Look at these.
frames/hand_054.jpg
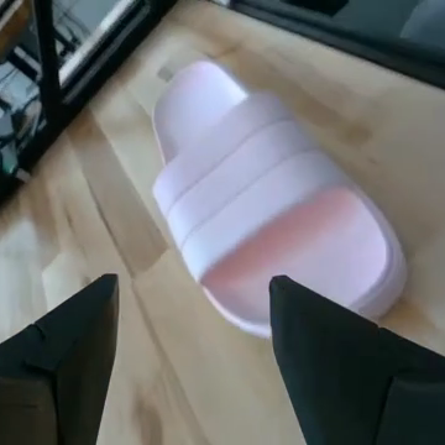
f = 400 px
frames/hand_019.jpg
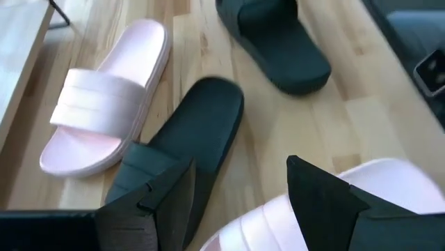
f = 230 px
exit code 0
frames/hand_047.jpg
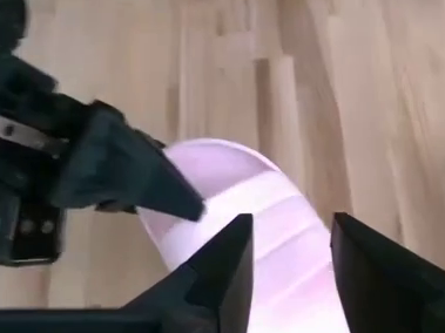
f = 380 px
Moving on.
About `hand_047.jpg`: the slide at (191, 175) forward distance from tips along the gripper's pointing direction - 12.1 centimeters
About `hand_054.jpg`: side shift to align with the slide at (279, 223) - 4.9 centimeters right
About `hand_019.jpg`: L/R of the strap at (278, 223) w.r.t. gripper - right
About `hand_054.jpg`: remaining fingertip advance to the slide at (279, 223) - 9.8 centimeters
